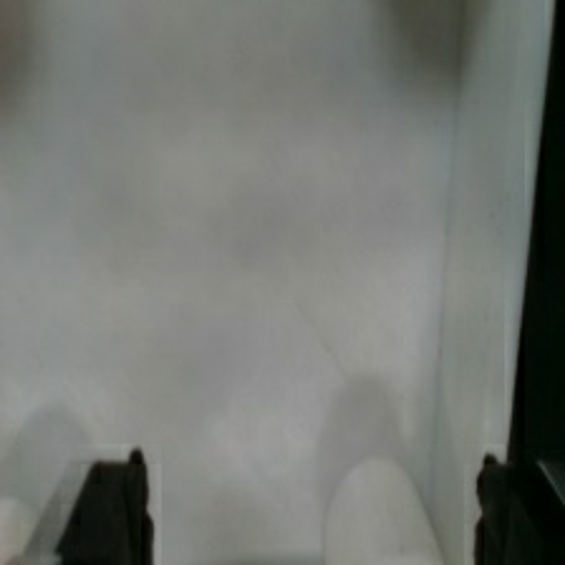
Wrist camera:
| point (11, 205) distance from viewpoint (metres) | 0.105 |
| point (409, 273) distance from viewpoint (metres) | 0.119 |
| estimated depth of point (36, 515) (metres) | 0.119 |
